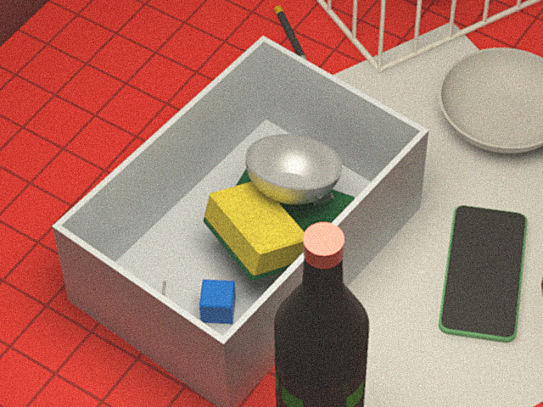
Give me the range from the camera to the pen seen at [289, 32]. Along the camera's viewing axis, the pen seen at [289, 32] is 1.59 m out.
For this image, determine the depth of the spot at pixel [331, 352]. Along the camera's viewing axis, the spot at pixel [331, 352] is 1.12 m out.
Any idea how far the pen seen at [289, 32] is from the cube seen at [217, 301]? The 3D distance between the pen seen at [289, 32] and the cube seen at [217, 301] comes to 0.38 m.
Which of these two is further from the camera: the bottle seen at [321, 331], the sponge seen at [254, 230]? Comparing the sponge seen at [254, 230] and the bottle seen at [321, 331], the more distant object is the sponge.
the spot at pixel [255, 361] vs the spot at pixel [86, 136], which is further away Of the spot at pixel [255, 361] and the spot at pixel [86, 136], the more remote from the camera is the spot at pixel [86, 136].
From where this photo was taken, how far away is the cube seen at [217, 301]? The picture puts the cube seen at [217, 301] at a depth of 1.35 m.
From the camera, how far is the spot at pixel [173, 52]? The distance between the lens and the spot at pixel [173, 52] is 1.59 m.
